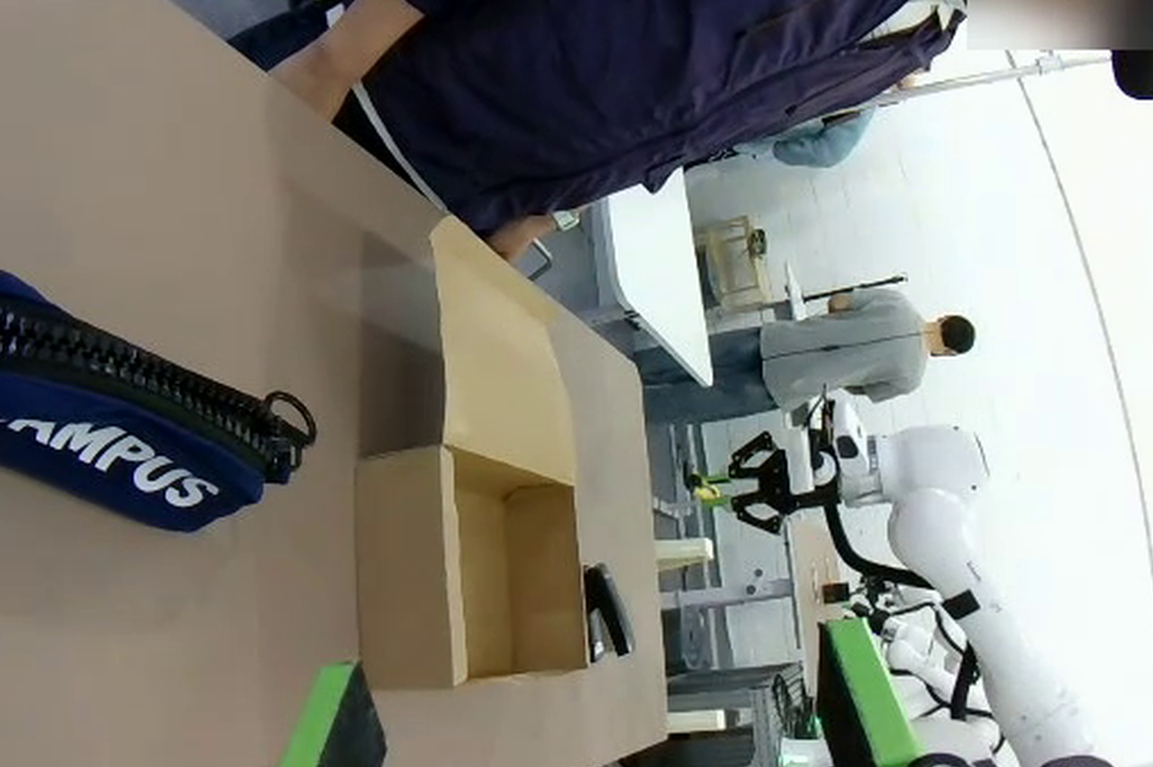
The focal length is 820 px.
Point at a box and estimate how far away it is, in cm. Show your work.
Location: (518, 611)
Opposite edges: (447, 221), (475, 678)
Apparent size = sqrt((475 - 447)^2 + (678 - 221)^2) = 458 px
Actual size: about 41.7 cm
Depth = focal length * actual size / apparent size = 820 * 41.7 / 458 = 74.7 cm
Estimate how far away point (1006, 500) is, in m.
3.681
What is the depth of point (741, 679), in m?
2.741
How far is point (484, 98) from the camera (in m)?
0.737
